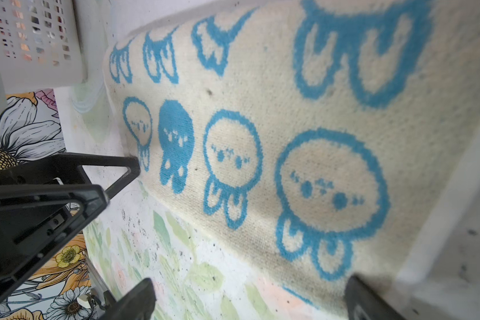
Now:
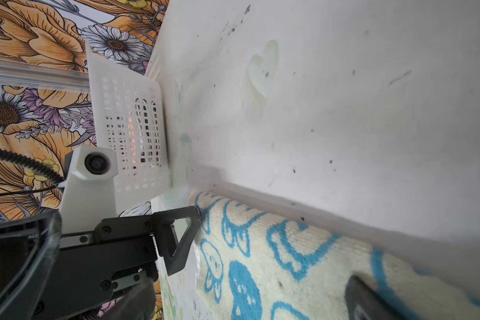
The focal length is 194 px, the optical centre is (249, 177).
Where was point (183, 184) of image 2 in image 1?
[103, 63]
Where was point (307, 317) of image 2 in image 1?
[247, 111]
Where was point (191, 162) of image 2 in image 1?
[111, 23]
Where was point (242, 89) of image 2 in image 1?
out of view
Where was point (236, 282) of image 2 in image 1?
[170, 132]
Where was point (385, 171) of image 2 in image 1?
out of view
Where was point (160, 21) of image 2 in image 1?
out of view
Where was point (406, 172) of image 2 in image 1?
out of view
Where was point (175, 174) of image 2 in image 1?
[90, 55]
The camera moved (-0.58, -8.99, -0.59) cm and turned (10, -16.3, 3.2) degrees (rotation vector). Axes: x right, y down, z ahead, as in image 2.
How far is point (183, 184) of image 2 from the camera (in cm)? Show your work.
In image 1: (103, 63)
Lens distortion: small, but non-square pixels can throw off triangulation
Depth by eye ~ 31.8 cm
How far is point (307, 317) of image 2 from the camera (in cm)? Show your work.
In image 1: (247, 111)
Lens distortion: small, but non-square pixels can throw off triangulation
Depth by eye ~ 11.0 cm
